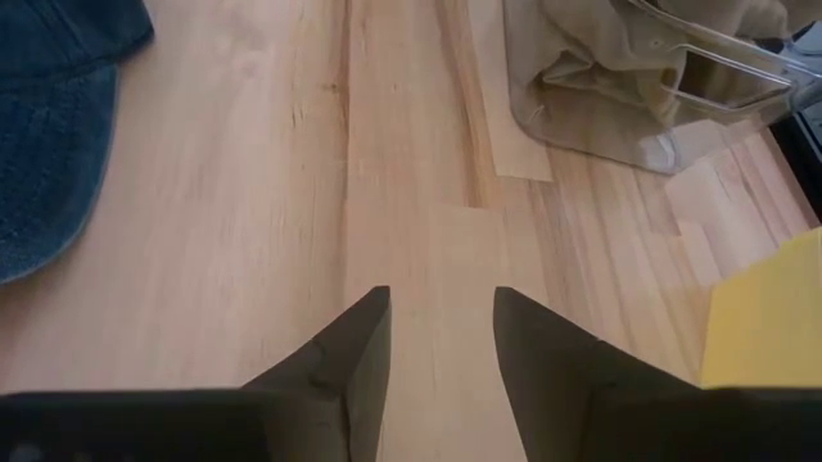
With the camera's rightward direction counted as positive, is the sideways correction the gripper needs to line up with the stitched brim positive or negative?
Negative
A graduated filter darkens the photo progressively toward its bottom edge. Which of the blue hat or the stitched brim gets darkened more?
The stitched brim
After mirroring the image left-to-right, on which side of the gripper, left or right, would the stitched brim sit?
Right
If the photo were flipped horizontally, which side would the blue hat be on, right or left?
Right
